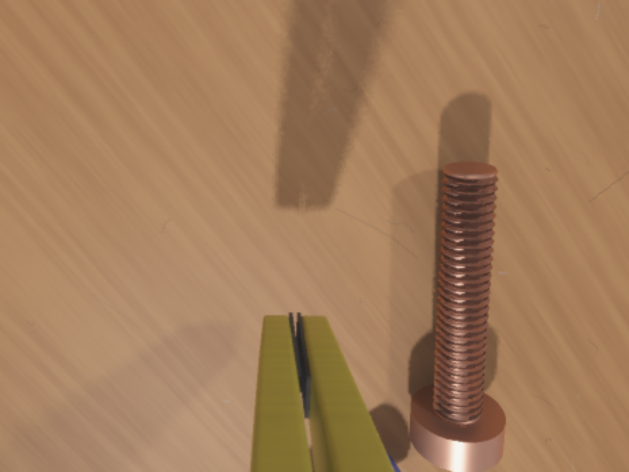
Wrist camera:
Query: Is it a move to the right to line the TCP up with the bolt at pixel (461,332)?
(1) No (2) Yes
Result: 2
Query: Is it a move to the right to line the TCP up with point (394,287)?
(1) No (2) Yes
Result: 2
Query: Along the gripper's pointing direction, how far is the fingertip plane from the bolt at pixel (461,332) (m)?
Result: 0.009 meters.
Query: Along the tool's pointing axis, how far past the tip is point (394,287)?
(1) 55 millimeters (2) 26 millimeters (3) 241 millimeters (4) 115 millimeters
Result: 2
